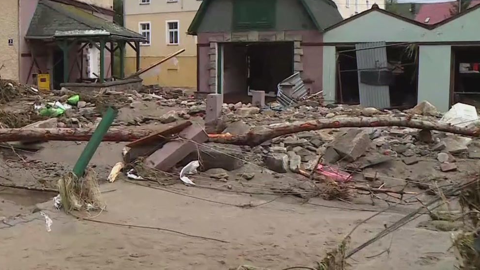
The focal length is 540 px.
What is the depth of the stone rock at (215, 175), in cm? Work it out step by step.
Endpoints: (204, 172), (228, 177)
Real size ≈ 37.6 cm
Apparent size = √((228 − 204)² + (177 − 172)²) = 25 px
Distance from the camera = focal length × real size ÷ apparent size = 540 × 37.6 ÷ 25 = 812.2 cm
